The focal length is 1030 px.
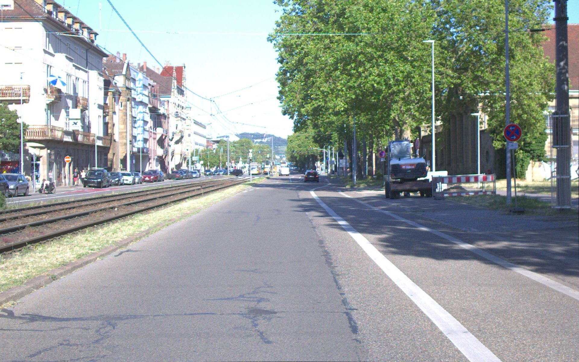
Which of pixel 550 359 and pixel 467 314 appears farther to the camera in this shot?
pixel 467 314

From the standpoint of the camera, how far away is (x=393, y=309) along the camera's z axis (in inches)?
440

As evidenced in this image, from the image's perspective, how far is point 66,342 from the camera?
8962 mm

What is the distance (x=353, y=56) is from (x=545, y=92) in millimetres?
15152

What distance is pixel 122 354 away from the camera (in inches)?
334

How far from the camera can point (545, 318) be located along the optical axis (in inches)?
430

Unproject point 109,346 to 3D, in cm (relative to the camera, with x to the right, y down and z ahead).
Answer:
(-151, 142, 875)

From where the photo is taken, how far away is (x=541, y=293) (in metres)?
13.2

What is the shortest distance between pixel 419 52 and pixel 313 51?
28.7 ft

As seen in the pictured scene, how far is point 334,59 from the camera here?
61132 mm

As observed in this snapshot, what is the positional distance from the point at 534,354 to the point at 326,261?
843cm

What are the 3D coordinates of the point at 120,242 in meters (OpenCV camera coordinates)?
(-3.09, 1.20, 19.06)

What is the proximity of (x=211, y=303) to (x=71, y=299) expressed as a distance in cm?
160

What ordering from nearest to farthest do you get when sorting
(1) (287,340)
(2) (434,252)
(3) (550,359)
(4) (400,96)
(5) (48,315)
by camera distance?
(3) (550,359) < (1) (287,340) < (5) (48,315) < (2) (434,252) < (4) (400,96)

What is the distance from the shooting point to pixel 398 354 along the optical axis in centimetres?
839

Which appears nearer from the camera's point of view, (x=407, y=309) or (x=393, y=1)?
(x=407, y=309)

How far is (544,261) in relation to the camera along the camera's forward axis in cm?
1741

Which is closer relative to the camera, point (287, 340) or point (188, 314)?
point (287, 340)

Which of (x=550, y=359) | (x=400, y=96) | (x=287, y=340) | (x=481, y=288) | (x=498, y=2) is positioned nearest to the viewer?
(x=550, y=359)

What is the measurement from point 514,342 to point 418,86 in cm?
5298

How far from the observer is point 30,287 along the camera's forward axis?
481 inches

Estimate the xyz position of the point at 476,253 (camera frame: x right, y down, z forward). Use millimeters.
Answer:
(3528, 1416, 19247)

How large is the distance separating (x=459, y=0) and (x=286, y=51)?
12.0 meters
